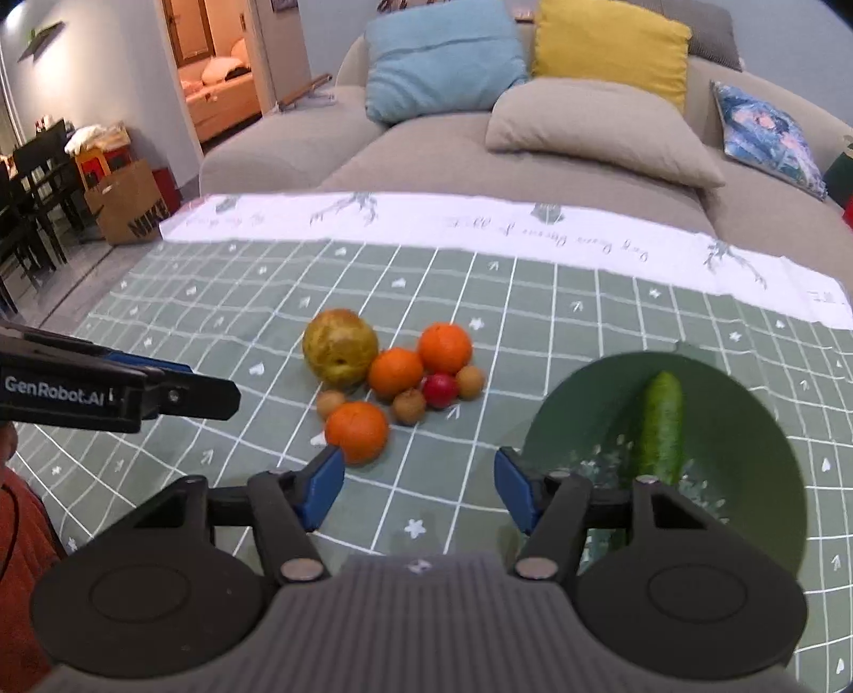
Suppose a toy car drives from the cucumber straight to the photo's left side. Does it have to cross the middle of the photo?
yes
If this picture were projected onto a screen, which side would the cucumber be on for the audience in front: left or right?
right
